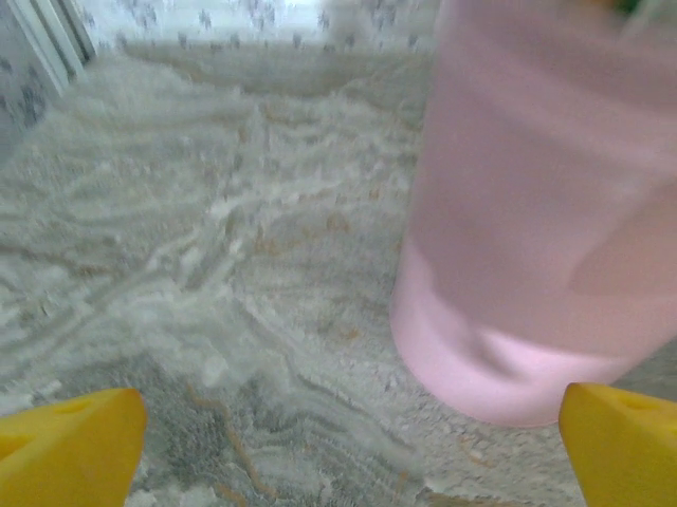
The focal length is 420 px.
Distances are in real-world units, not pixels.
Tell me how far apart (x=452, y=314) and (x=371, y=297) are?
79 mm

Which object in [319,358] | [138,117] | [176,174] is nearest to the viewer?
[319,358]

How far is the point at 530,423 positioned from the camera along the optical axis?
17.1 cm

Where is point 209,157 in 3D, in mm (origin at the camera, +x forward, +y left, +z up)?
(291, 94, 68)

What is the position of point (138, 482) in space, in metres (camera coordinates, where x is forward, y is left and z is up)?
(0.163, 0.082, -0.091)

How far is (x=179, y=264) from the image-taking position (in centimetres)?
23.2

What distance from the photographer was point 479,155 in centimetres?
10.0

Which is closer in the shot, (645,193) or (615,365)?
(645,193)

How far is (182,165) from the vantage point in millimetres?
287

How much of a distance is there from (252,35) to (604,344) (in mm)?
418

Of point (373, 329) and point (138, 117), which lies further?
point (138, 117)

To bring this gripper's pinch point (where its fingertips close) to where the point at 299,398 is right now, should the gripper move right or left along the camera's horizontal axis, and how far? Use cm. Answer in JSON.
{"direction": "left", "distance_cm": 2.1}

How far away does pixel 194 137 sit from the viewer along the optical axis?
307 millimetres

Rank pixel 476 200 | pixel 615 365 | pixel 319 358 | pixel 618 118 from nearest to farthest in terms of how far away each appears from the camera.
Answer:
pixel 618 118 < pixel 476 200 < pixel 615 365 < pixel 319 358

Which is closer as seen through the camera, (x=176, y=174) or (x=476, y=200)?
(x=476, y=200)

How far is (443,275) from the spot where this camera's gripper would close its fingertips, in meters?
0.061

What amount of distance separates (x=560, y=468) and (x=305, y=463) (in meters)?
0.103

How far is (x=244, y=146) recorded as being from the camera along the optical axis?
0.985 ft

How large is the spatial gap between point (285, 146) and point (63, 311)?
17.2cm

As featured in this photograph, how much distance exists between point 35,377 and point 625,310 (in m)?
0.235

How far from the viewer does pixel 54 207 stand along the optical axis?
26.1 centimetres

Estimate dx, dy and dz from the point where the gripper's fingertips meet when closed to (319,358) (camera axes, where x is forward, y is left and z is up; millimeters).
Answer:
(103, 13, -14)

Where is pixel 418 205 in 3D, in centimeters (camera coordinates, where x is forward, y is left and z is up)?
(14.2, -2.5, 1.7)

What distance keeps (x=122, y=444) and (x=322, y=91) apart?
31.7 centimetres

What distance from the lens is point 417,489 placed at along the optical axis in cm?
16.2

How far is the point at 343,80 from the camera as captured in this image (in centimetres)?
35.8

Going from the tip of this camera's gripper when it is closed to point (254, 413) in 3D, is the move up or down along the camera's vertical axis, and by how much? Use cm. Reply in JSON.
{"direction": "down", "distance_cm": 3.4}
